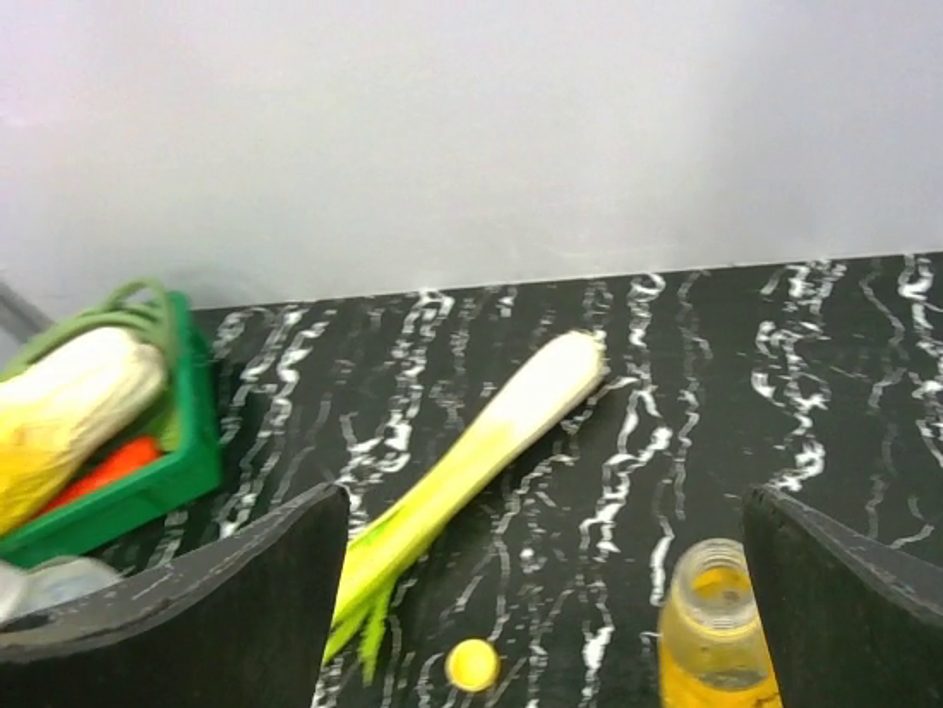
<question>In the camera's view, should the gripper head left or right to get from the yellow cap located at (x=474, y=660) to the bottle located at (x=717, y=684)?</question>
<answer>right</answer>
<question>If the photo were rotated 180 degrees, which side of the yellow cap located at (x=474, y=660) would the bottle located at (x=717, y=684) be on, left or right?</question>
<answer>left</answer>
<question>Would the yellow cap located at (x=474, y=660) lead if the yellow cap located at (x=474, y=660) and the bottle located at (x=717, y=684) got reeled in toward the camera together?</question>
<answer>no</answer>
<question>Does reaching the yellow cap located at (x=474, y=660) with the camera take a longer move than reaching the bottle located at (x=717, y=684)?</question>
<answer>yes</answer>
